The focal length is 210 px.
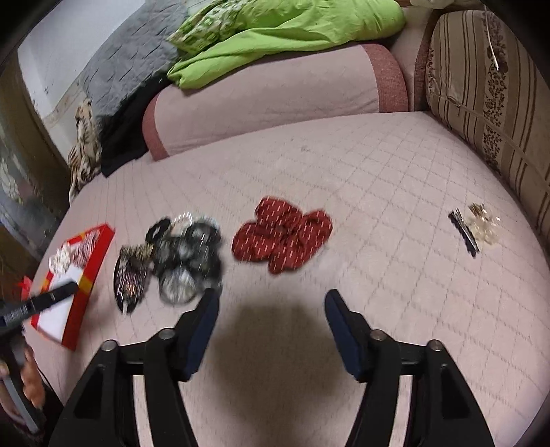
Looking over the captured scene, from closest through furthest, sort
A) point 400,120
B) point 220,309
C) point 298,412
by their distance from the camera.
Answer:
point 298,412, point 220,309, point 400,120

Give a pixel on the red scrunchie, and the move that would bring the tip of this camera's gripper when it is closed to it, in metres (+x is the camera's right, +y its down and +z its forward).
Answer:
[282, 237], offset (0.009, -0.037, 0.078)

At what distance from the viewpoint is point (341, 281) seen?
188mm

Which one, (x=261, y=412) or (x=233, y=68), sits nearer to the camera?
(x=261, y=412)

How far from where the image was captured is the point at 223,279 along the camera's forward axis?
0.740 ft

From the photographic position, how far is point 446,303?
0.14 meters

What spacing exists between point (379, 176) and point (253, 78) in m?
0.40

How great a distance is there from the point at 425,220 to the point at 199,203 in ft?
1.07

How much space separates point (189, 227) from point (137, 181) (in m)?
0.43

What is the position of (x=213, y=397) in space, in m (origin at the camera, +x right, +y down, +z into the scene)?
(-0.051, 0.142, 0.144)

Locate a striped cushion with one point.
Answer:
[488, 103]

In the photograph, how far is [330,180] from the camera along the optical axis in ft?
0.92

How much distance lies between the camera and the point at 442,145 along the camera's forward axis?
272 mm

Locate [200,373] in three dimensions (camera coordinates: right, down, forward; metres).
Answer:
(-0.067, 0.128, 0.161)

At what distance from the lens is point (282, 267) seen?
20.4 cm

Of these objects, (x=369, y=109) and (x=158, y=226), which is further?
(x=369, y=109)

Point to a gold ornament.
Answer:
(476, 230)

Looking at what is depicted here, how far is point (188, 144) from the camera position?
54.1cm

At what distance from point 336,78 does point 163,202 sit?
48.2 centimetres

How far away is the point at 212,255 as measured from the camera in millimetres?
204

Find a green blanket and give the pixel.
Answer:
[275, 37]
